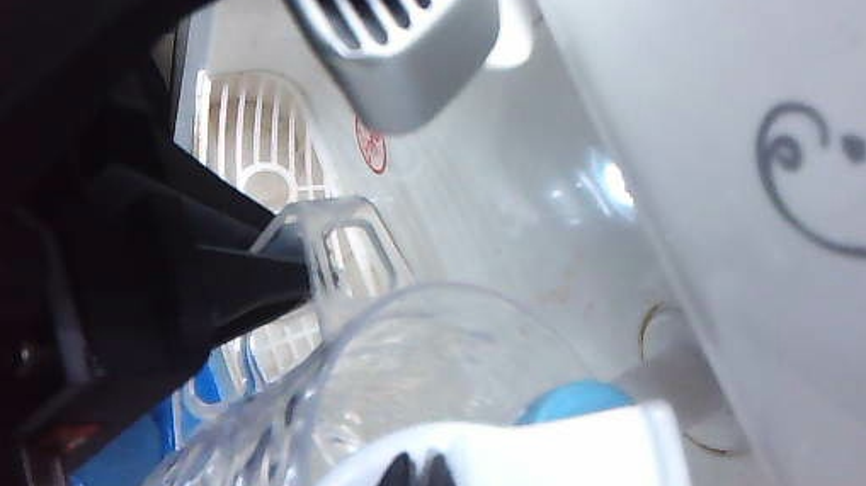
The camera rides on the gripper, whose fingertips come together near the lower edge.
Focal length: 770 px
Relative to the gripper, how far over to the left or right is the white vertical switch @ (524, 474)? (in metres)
0.014 meters right
